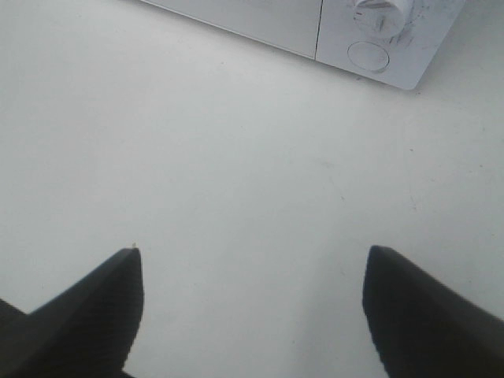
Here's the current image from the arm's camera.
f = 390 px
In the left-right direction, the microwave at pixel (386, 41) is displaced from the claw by 0.110 metres to the right.
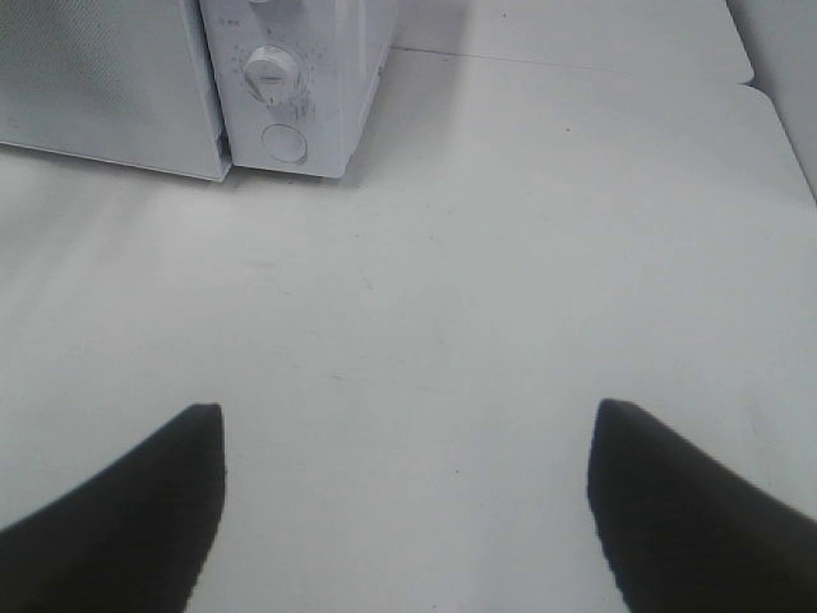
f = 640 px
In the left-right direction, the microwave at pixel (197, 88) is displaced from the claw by 0.148 metres to the left.
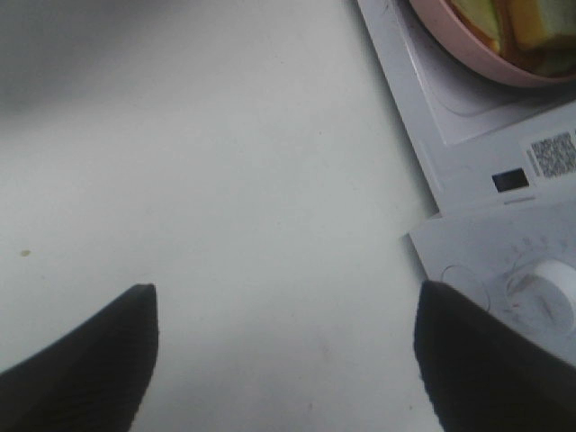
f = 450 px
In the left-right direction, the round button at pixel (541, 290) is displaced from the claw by 0.127 metres to the right.
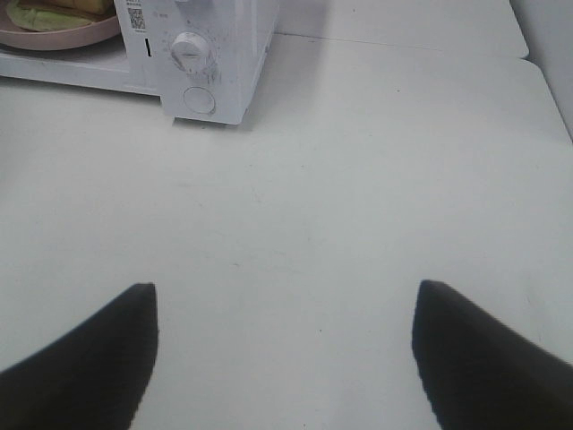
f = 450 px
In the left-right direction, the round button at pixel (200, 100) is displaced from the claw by 0.088 metres to the left.
